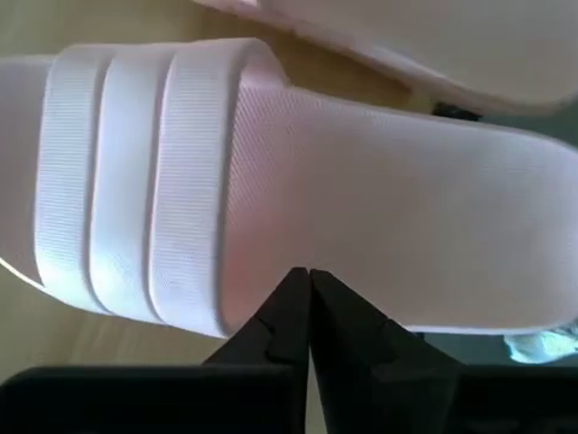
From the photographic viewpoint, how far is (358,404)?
6.4 cm

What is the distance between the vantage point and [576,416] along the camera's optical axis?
37 millimetres

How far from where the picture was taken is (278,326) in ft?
0.23

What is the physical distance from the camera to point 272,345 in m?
0.06

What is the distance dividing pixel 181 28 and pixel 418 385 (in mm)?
182

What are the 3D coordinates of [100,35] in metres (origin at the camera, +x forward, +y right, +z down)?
(0.177, -0.087, -0.084)

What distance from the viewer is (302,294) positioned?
0.09 m

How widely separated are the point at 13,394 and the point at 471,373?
1.63 inches

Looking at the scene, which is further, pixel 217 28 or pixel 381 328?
pixel 217 28

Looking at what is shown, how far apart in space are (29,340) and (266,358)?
155mm

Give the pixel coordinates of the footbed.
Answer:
(373,206)

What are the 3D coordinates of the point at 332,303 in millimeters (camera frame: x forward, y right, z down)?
(82, 9, 18)

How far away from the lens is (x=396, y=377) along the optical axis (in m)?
0.05

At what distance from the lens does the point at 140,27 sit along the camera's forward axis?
0.582 ft

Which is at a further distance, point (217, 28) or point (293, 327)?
point (217, 28)

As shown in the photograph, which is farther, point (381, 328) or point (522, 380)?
point (381, 328)

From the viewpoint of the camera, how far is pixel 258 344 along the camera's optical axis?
6.3cm
